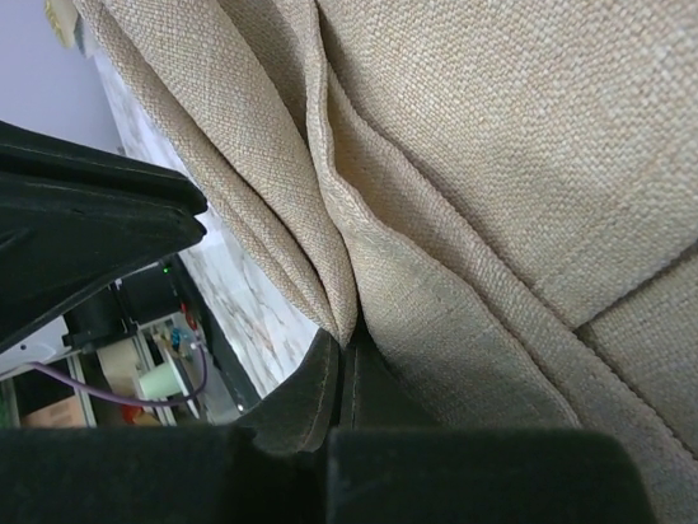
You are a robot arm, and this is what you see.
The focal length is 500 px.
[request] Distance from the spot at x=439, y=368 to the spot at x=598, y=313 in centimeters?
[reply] 4.5
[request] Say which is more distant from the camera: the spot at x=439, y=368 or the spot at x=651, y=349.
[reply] spot at x=439, y=368
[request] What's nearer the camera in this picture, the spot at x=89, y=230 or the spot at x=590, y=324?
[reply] spot at x=590, y=324
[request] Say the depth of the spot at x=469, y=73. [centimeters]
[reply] 8.6
